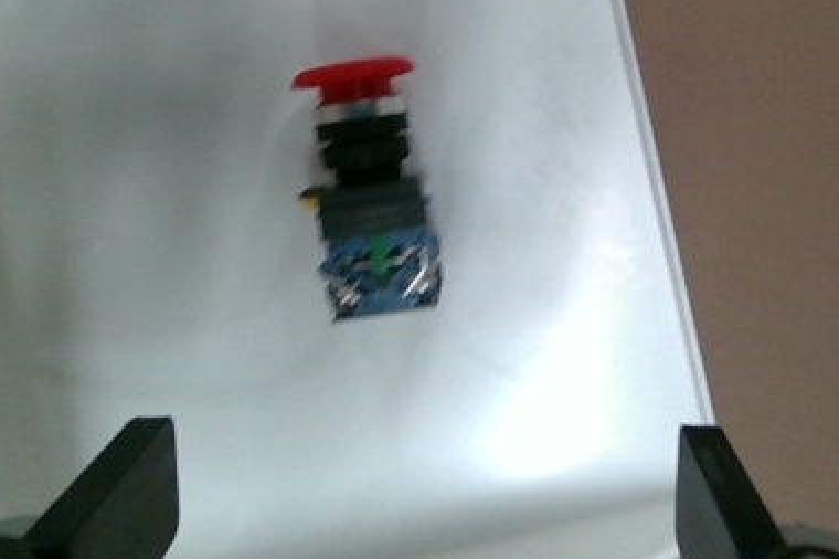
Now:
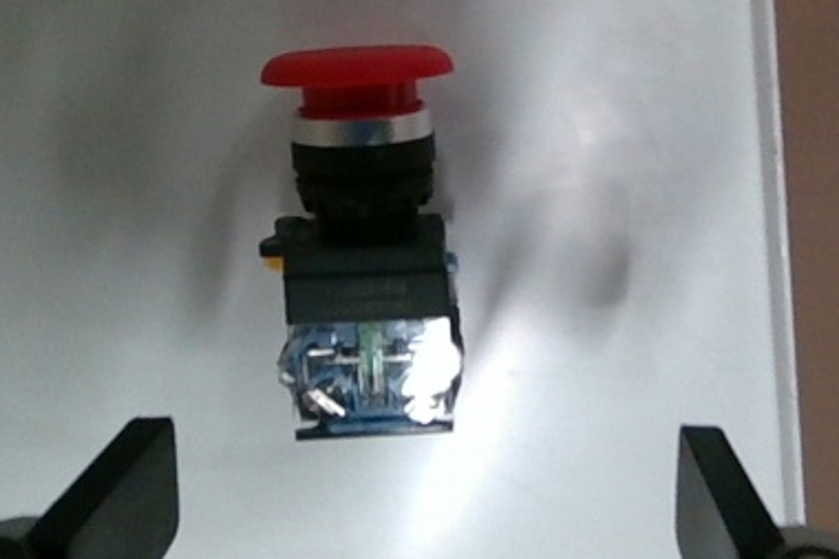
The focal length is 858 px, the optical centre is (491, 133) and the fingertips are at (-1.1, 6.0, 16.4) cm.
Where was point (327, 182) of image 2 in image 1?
[340, 144]
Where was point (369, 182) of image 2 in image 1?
[367, 142]
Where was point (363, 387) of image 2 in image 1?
[374, 282]
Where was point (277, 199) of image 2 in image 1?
[308, 177]
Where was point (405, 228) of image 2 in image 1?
[392, 172]
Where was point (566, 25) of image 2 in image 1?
[492, 47]
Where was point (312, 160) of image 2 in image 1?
[328, 132]
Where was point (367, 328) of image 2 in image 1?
[374, 239]
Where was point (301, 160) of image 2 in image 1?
[322, 135]
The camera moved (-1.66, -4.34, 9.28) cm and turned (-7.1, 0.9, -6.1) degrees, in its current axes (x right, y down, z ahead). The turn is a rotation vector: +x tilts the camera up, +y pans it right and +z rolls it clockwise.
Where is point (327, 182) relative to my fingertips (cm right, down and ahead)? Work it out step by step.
Match in image 1: (340, 144)
Lens distortion: small
Corrected for the turn = (340, 144) rotated by (7.1, -0.9, 6.1) degrees = (330, 20)
Disparity in y = 20 - 182 = -162 px
Pixels from centre = 20 - 133 = -113 px
Depth = (focal length × move down - pixels from centre × move ahead) / disparity = (858 × (-4.34) - (-113) × 9.28) / (-162) = (-3723.72 - (-1048.64)) / (-162) = -2675.08 / (-162) = 16.5 cm
Right of the camera = (x - centre x) × depth / focal length = (327 - 491) × 16.5 / 858 = -3.2 cm
Down from the camera = (y - centre y) × depth / focal length = (182 - 133) × 16.5 / 858 = 0.9 cm
From the fingertips = (right, down, depth) - fingertips = (-3.2, 0.9, 16.5) - (-1.1, 6.0, 16.4) = (-2.1, -5.1, 0.1) cm
Between the fingers? no
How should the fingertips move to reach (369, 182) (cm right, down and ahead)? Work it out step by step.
Match in image 1: (367, 142)
Lens distortion: small
Corrected for the turn = (367, 142) rotated by (7.1, -0.9, 6.1) degrees = (358, 21)
Disparity in y = 21 - 182 = -161 px
Pixels from centre = 21 - 133 = -112 px
Depth = (focal length × move down - pixels from centre × move ahead) / disparity = (858 × (-4.34) - (-112) × 9.28) / (-161) = (-3723.72 - (-1039.36)) / (-161) = -2684.36 / (-161) = 16.7 cm
Right of the camera = (x - centre x) × depth / focal length = (369 - 491) × 16.7 / 858 = -2.4 cm
Down from the camera = (y - centre y) × depth / focal length = (182 - 133) × 16.7 / 858 = 1.0 cm
From the fingertips = (right, down, depth) - fingertips = (-2.4, 1.0, 16.7) - (-1.1, 6.0, 16.4) = (-1.3, -5.0, 0.3) cm
Between the fingers? no
